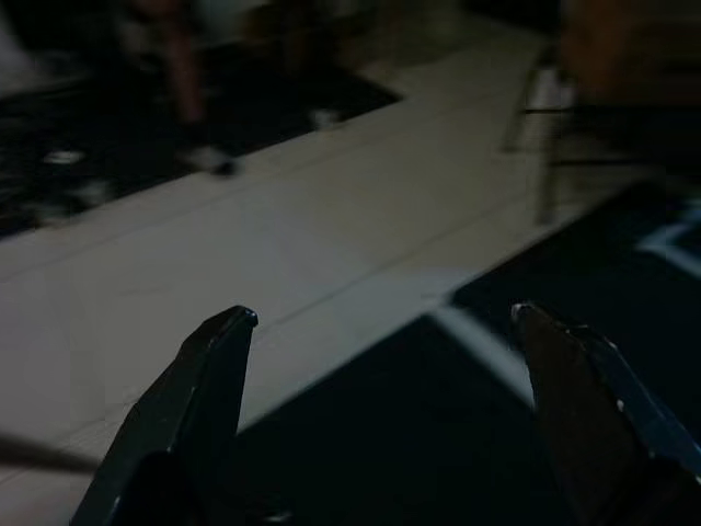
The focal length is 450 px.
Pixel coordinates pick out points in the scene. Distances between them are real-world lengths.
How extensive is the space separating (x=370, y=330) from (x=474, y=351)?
23.8 cm

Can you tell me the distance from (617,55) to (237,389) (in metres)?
1.12

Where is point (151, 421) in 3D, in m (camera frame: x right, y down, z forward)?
(-0.031, 0.024, 0.068)

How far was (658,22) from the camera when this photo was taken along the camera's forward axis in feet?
2.91

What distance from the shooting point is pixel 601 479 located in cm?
7.1

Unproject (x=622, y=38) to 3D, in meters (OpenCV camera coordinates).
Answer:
(0.554, -0.463, 0.920)

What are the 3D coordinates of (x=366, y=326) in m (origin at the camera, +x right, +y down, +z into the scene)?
(0.027, 0.149, 1.050)

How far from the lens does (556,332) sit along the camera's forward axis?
8.8 cm

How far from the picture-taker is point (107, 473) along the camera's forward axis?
0.06 meters

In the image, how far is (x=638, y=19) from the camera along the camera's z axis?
886 mm

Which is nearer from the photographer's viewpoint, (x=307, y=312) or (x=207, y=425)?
(x=207, y=425)

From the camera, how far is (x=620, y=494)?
6.7cm

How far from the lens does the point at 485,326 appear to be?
3.415 feet

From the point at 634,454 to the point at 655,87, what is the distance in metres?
1.17

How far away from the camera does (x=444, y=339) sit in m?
1.02

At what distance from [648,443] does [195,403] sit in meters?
0.07

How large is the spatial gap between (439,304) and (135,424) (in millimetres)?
1050

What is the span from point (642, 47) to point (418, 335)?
0.76 meters

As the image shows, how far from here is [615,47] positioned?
0.94 meters

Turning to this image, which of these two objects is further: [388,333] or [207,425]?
[388,333]
